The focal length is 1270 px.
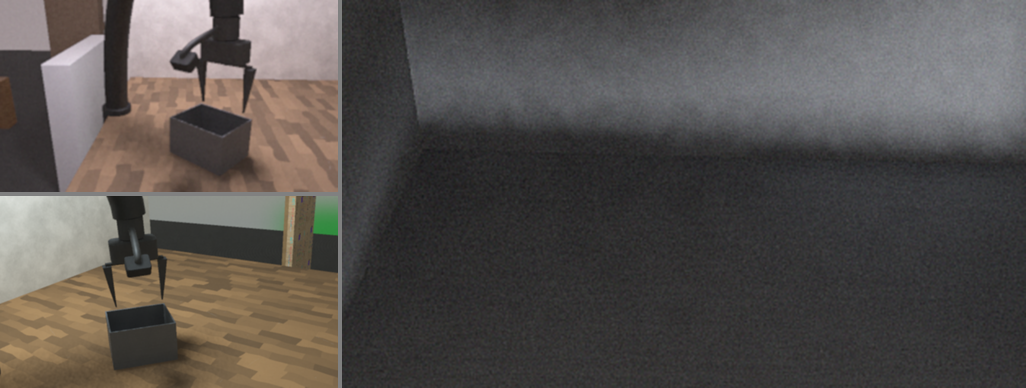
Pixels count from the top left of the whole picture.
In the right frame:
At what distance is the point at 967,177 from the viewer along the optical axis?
251 mm

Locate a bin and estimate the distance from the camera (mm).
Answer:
(749, 138), 256 mm

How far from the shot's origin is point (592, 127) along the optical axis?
0.845ft

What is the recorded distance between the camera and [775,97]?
250mm

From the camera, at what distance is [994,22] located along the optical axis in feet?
0.781

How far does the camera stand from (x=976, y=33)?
0.786 feet

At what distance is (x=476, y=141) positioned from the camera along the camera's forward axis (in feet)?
0.858

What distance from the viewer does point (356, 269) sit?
223 mm
